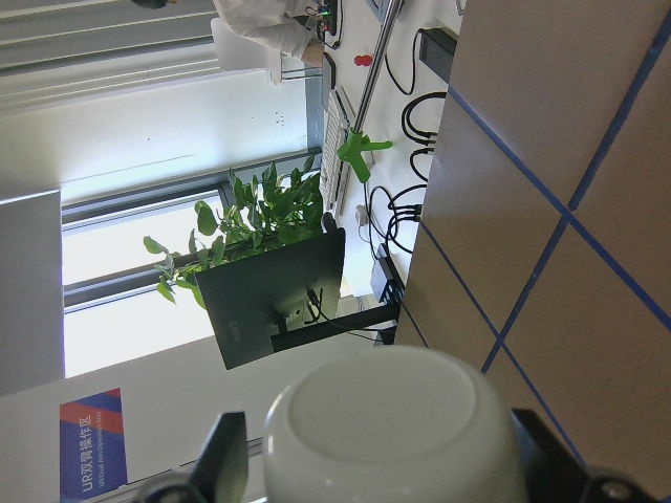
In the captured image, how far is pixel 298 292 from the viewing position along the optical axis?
3.661 ft

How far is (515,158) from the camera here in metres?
0.53

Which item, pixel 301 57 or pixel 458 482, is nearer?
pixel 458 482

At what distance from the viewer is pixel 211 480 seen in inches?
4.40

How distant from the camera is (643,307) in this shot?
0.42m

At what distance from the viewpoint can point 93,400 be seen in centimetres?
250.4

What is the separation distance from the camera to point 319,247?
1017mm

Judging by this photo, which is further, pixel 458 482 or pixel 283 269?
pixel 283 269

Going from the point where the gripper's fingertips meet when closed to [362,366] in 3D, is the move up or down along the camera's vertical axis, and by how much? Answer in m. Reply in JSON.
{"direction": "up", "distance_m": 0.027}

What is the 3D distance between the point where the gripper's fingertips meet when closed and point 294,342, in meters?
1.02

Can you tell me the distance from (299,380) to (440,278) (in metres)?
0.68

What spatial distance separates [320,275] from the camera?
3.594ft

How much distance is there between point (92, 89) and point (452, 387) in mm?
3733

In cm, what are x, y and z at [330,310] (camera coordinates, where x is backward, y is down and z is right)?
(-123.4, 15.0, -1.8)

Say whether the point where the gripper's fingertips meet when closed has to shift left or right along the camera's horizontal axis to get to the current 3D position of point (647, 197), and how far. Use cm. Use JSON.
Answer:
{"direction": "right", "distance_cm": 23.4}

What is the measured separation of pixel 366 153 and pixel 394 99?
0.22 m

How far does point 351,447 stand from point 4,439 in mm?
2904

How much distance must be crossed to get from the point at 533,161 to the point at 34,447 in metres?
2.68

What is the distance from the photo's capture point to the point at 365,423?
0.364ft

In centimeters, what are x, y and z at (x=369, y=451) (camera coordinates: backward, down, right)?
(-10.4, 4.2, 0.7)

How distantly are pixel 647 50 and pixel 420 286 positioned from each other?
565mm

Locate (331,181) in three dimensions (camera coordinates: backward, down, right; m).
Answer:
(-1.395, -0.200, -0.017)

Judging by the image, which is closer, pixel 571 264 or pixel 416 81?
pixel 571 264

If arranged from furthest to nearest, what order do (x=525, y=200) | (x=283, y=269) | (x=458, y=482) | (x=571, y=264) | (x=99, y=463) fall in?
(x=99, y=463) → (x=283, y=269) → (x=525, y=200) → (x=571, y=264) → (x=458, y=482)

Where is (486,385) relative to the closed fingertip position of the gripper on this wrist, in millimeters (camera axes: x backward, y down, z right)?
(42, -25, 24)

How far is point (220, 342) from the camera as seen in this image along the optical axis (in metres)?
1.15

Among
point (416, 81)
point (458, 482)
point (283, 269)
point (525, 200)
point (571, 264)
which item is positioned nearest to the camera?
point (458, 482)
